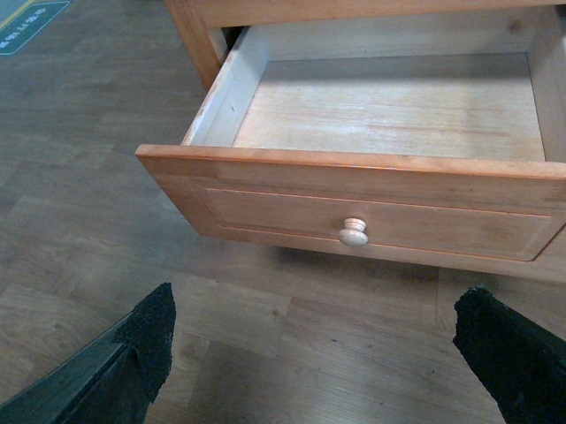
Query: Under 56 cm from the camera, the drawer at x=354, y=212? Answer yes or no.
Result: yes
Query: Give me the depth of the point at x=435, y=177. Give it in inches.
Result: 9.0 in
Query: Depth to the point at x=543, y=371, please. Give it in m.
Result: 0.072 m
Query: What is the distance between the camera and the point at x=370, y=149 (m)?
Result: 0.383 m
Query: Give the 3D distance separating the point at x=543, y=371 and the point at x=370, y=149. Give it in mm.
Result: 330 mm
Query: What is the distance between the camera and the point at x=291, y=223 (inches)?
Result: 12.9 in
